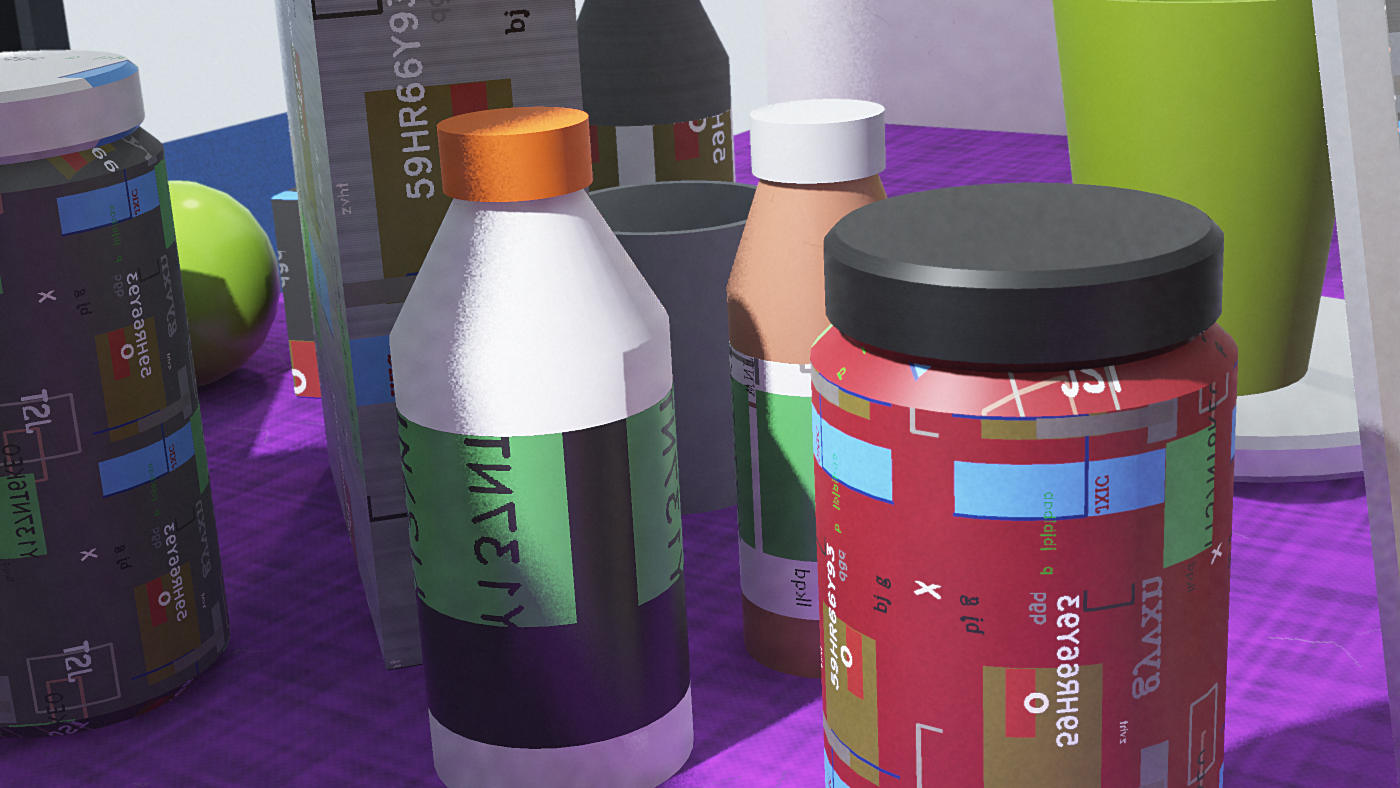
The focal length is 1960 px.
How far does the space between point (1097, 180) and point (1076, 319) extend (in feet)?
0.751

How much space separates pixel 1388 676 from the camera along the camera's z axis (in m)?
0.350

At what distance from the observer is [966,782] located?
0.978 feet

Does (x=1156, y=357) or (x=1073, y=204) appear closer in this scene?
(x=1156, y=357)

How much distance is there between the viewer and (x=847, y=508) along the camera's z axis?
29.9 centimetres

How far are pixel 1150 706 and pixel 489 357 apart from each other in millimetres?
145

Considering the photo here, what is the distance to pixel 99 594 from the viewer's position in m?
0.438

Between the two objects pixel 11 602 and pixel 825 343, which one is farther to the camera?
pixel 11 602

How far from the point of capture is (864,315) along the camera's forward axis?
28.9cm

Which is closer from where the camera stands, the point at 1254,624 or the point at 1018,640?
the point at 1018,640

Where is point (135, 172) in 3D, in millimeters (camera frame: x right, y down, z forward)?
(-123, -48, 428)

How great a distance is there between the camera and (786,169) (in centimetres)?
42.8

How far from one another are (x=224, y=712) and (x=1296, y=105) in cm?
29.1

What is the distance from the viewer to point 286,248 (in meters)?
0.661

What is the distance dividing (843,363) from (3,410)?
209 mm

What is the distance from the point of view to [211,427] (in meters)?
0.654

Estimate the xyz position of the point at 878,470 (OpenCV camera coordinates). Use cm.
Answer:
(2.6, 1.1, 29.1)
